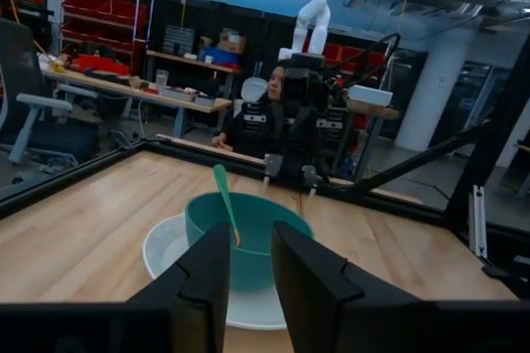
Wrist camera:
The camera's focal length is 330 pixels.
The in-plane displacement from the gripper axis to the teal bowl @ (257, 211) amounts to 1.4 inches right and 5.1 inches down.
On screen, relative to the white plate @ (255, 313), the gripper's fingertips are higher.
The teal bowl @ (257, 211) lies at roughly 17.2 inches from the camera.
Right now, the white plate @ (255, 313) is 10.2 inches from the gripper tips.
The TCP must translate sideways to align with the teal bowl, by 1.4 inches right.
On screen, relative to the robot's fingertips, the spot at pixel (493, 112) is higher.
